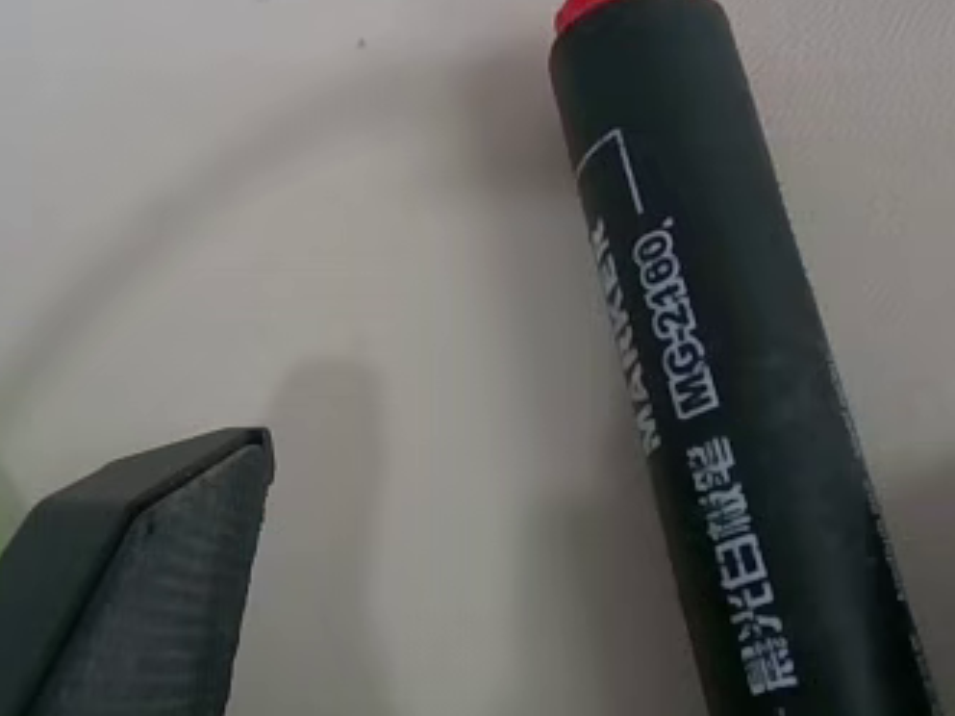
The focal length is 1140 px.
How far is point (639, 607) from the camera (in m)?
0.106
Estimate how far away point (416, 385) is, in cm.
11.6
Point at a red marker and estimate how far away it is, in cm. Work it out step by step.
Location: (745, 518)
Endpoints: (669, 560), (874, 502)
Size in the image = sqrt((874 - 669)**2 + (560 - 502)**2) = 213 px
Real size ~ 1.8 cm
Distance from the camera = focal length * real size / size in the image = 1140 * 1.8 / 213 = 9.6 cm
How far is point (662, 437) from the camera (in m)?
0.098
